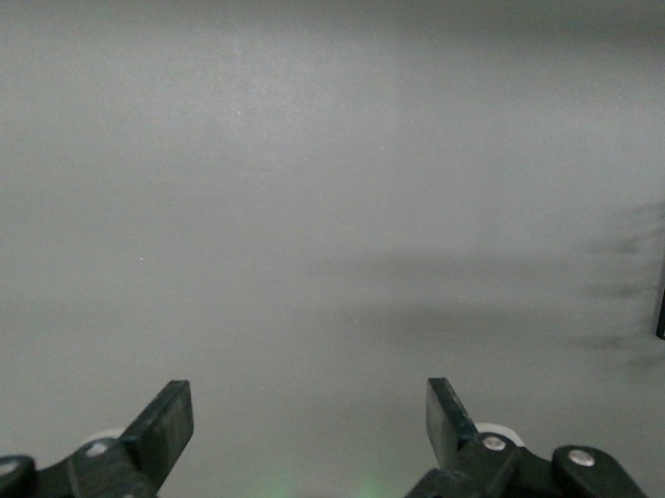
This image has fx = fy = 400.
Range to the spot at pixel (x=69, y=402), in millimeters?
About 637 mm.
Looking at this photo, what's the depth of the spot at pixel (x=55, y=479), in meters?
Around 0.101 m.
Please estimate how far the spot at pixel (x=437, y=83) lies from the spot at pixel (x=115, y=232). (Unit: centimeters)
The distance is about 49.0 cm.
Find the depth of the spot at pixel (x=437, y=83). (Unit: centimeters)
The spot at pixel (x=437, y=83) sits about 52.0 cm away.
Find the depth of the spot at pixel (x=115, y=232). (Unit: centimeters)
It's 57.4 cm away.
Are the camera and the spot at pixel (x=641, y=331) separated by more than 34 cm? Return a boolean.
True
